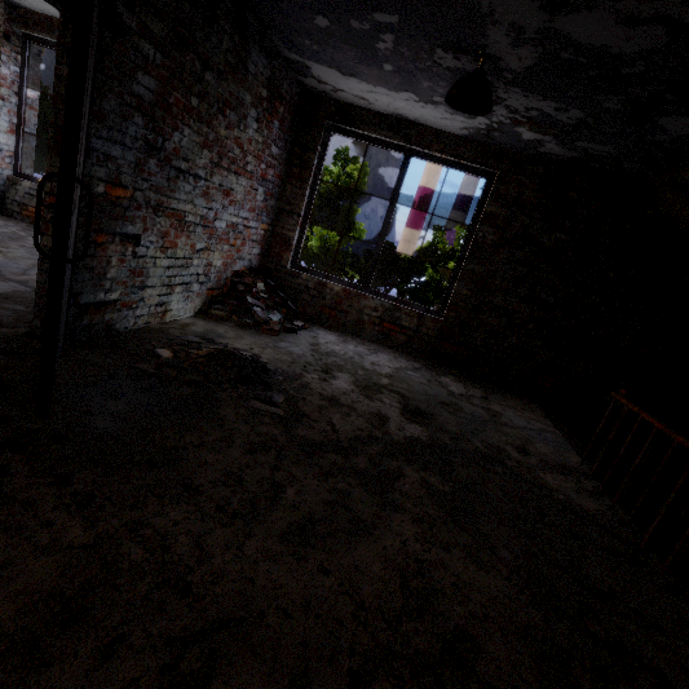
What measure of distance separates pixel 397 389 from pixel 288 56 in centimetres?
418

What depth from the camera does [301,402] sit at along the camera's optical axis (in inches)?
140

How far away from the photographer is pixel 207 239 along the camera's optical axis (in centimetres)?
487

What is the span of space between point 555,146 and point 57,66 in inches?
201

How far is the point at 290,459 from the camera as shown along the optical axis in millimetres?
2641

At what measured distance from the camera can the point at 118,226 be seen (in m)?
3.45

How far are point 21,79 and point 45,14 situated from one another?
1.09 metres

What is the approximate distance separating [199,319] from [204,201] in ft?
4.42

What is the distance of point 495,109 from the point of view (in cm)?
470

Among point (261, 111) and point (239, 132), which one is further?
point (261, 111)

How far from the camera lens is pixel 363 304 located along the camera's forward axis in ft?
21.7

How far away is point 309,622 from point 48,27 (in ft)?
29.7

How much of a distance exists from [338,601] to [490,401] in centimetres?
426

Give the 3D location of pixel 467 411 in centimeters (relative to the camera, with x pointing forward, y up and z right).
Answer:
(472, -79, 142)

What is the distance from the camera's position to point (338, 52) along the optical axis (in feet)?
15.1

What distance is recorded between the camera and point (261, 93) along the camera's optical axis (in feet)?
16.5

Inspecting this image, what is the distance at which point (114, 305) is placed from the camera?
3.69m

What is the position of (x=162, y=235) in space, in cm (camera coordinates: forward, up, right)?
(404, 103, -174)

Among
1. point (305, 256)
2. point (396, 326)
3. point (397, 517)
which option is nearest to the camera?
point (397, 517)

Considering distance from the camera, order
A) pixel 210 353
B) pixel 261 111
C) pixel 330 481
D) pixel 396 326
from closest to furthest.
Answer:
1. pixel 330 481
2. pixel 210 353
3. pixel 261 111
4. pixel 396 326

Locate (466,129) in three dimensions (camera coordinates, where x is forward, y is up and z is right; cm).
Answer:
(565, 284, 162)

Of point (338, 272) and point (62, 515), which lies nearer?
point (62, 515)

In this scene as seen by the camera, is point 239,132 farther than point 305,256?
No
